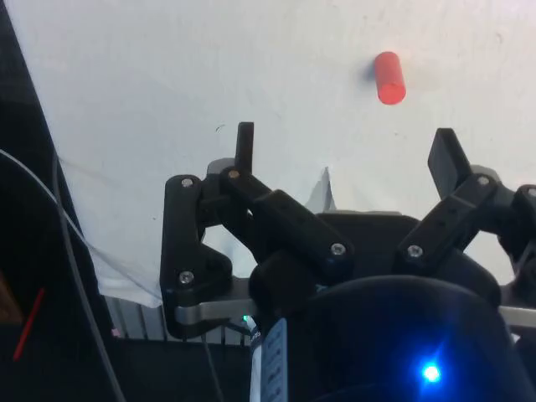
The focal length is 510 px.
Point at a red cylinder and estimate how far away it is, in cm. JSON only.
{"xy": [389, 84], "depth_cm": 52.7}
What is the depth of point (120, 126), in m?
0.66
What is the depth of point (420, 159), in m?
0.67
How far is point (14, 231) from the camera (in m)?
1.72
